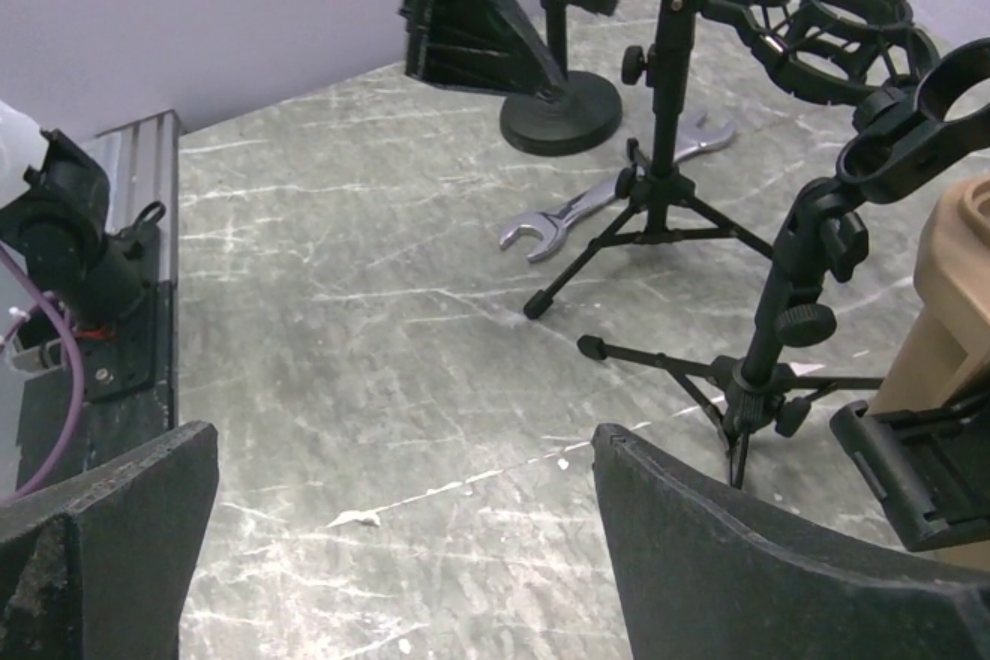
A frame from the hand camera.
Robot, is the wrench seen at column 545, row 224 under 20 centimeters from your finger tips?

no

